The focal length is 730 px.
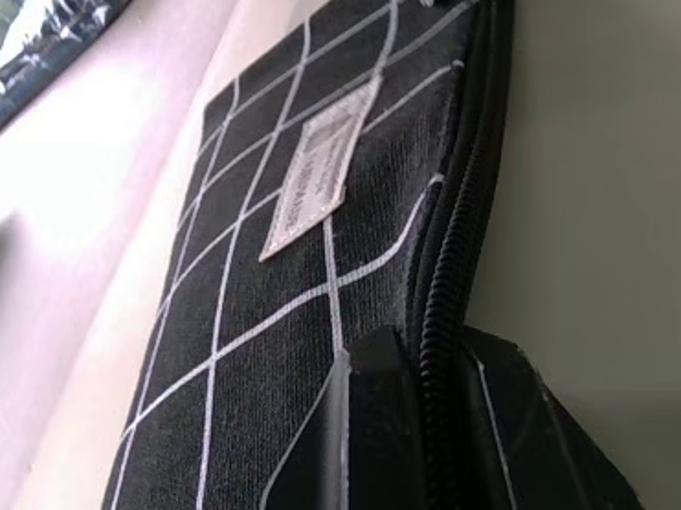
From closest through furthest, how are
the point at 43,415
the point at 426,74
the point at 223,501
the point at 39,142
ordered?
1. the point at 223,501
2. the point at 426,74
3. the point at 43,415
4. the point at 39,142

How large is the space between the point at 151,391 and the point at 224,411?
3.6cm

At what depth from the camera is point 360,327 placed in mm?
116

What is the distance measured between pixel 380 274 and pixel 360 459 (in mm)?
57

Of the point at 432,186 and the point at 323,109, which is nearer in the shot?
the point at 432,186

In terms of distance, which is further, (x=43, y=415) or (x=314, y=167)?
(x=43, y=415)

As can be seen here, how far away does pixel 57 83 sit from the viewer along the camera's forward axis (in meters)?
0.495

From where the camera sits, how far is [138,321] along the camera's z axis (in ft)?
0.799

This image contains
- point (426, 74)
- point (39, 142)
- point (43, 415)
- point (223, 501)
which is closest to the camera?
point (223, 501)

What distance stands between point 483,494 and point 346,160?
101mm

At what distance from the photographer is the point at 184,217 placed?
22.0cm

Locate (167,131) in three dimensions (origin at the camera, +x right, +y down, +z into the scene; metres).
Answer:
(-0.073, -0.052, 0.316)

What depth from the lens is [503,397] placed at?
0.244 ft

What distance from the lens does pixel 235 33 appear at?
0.321 m

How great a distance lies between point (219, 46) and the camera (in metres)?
0.325

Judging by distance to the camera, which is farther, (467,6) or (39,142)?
(39,142)

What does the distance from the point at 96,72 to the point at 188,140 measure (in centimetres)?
18.1

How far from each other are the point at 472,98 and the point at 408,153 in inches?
0.60

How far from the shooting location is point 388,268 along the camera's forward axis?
12.0 cm

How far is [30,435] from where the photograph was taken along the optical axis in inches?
9.88

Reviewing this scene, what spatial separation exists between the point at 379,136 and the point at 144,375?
0.267ft

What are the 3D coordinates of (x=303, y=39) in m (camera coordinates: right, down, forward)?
(-0.011, -0.063, 0.221)

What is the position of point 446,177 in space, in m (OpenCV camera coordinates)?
(0.018, -0.013, 0.123)
